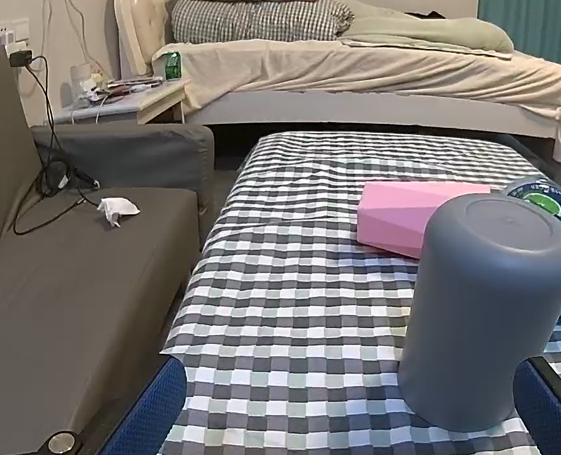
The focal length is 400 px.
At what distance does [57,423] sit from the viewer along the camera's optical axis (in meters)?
0.399

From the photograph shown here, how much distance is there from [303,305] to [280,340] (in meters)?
0.036

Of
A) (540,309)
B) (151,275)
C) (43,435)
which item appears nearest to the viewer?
(540,309)

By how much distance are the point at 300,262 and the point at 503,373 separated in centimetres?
18.0

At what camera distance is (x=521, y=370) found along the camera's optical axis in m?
0.089

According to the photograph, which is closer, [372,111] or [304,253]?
[304,253]

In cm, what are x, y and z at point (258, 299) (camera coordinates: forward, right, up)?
(26.4, -1.5, -4.8)

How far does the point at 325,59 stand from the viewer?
151.4 centimetres

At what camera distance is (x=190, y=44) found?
5.226 ft

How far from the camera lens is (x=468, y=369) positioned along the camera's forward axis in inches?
5.61

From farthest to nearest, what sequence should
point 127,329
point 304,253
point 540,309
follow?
point 127,329
point 304,253
point 540,309

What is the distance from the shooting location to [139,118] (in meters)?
1.149

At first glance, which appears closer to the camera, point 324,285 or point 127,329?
point 324,285

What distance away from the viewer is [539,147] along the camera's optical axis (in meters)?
1.691

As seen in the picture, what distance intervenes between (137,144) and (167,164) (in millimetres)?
95

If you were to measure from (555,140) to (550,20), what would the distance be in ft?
6.099

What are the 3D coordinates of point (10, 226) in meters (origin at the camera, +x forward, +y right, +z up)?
(0.823, -0.679, 0.010)

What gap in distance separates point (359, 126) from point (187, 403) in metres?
1.677

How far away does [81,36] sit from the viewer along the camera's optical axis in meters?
1.270

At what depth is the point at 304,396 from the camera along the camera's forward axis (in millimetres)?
191

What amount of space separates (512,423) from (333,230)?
8.43 inches

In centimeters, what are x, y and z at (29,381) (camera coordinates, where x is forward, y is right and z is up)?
(44.7, -36.3, -20.4)
